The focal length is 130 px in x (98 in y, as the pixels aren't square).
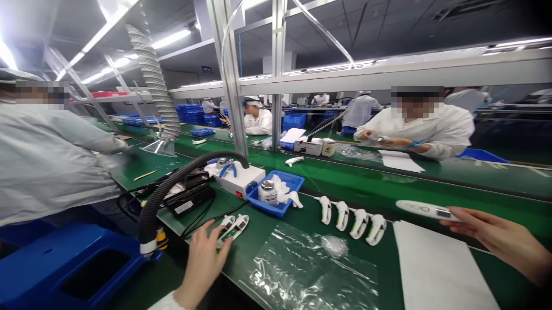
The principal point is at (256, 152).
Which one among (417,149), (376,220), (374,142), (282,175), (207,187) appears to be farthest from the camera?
(374,142)

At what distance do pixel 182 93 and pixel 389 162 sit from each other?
3.798 ft

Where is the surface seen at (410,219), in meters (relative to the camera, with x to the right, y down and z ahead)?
(0.432, 0.251, 0.378)

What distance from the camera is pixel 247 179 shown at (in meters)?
0.48

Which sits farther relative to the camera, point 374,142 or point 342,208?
point 374,142

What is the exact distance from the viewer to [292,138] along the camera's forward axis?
1031 mm

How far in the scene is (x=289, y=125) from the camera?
11.021ft

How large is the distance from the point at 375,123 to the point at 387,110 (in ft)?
0.37

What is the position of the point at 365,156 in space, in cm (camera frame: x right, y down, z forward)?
(64.3, 3.1, 80.1)

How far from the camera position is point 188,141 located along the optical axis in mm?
1243

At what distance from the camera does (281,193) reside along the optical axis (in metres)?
0.51

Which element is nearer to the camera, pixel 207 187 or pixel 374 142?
pixel 207 187

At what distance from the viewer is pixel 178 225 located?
0.42 m

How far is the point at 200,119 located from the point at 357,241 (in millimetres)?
6064

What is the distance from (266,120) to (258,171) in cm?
90.5

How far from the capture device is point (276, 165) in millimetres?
997

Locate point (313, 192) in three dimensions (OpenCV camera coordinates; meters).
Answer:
(0.216, 0.204, 0.518)

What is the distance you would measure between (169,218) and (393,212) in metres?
0.70

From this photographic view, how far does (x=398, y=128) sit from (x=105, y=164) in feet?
6.15

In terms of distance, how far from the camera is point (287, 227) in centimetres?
39.4

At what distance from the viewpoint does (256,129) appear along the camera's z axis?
1294 millimetres

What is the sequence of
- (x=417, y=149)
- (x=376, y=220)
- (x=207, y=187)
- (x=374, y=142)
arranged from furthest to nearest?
(x=374, y=142)
(x=417, y=149)
(x=207, y=187)
(x=376, y=220)

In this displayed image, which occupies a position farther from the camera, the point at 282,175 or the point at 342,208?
the point at 282,175
